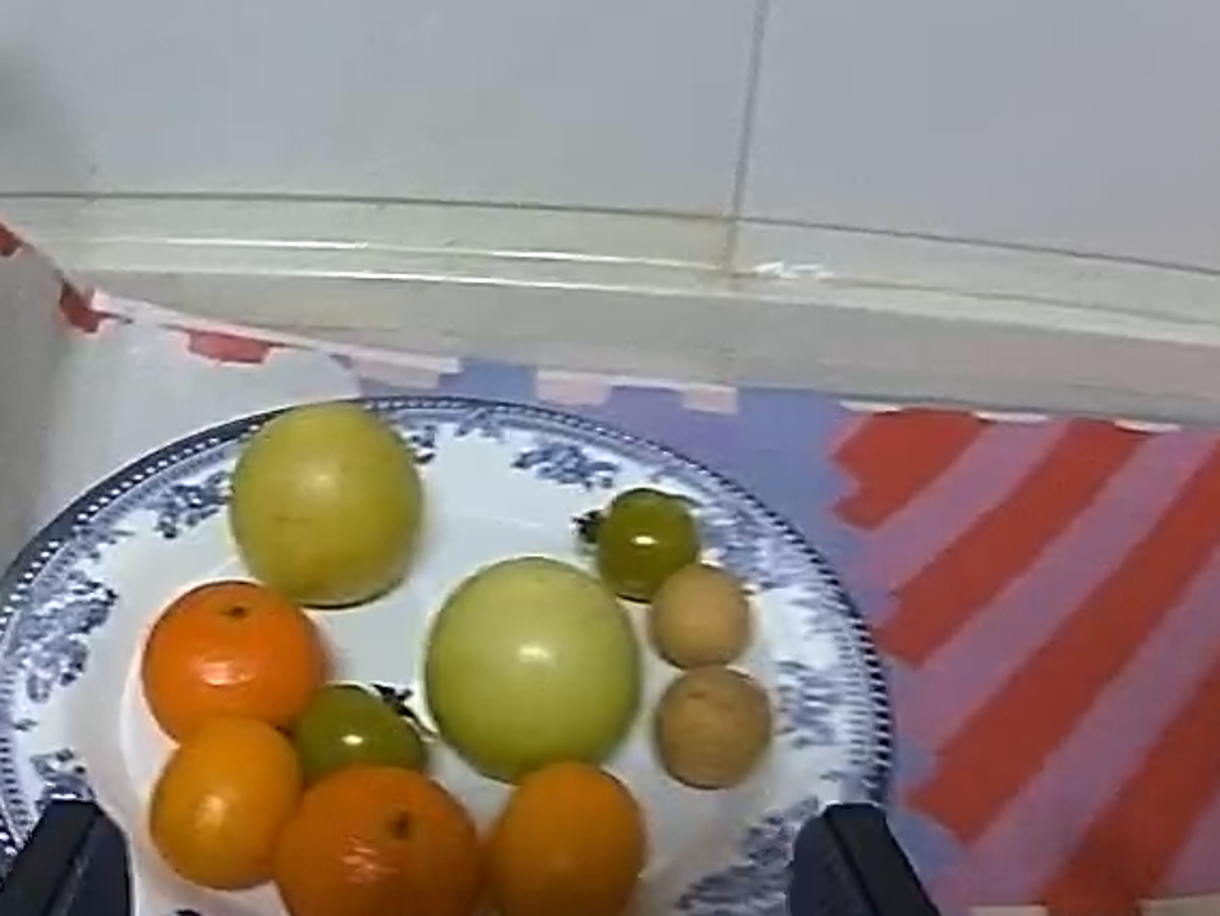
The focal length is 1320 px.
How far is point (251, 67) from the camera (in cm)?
37.5
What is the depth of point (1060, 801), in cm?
29.2
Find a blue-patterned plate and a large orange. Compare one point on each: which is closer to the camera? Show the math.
Blue-patterned plate: at (52, 713), depth ≈ 29.5 cm
Large orange: at (373, 867), depth ≈ 23.8 cm
Compare the depths: 23.8 < 29.5
Closer: large orange
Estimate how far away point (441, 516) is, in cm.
36.6
